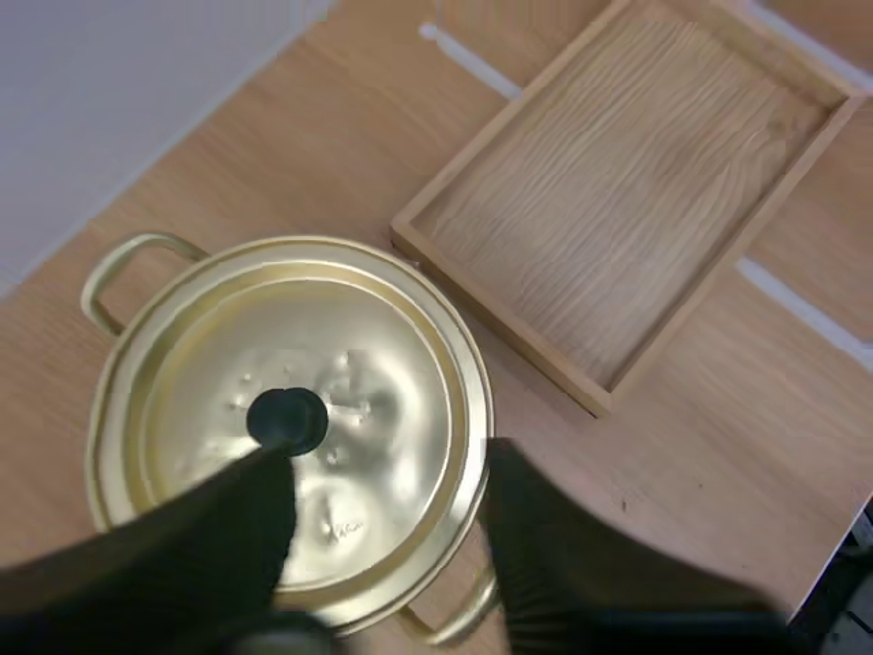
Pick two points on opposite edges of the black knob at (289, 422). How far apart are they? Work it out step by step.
Physical size ≈ 3.5 cm
Opposite edges: (246, 422), (328, 422)
Size in the image = 328 - 246 = 82 px
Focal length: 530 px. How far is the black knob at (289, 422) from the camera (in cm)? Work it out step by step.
Depth = focal length * physical size / size in the image = 530 * 3.5 / 82 = 22.6 cm
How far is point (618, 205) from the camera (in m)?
0.350
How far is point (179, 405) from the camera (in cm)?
25.5
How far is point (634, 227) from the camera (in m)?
0.345
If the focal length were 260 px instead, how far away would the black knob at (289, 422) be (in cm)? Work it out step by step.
Depth = focal length * physical size / size in the image = 260 * 3.5 / 82 = 11.1 cm
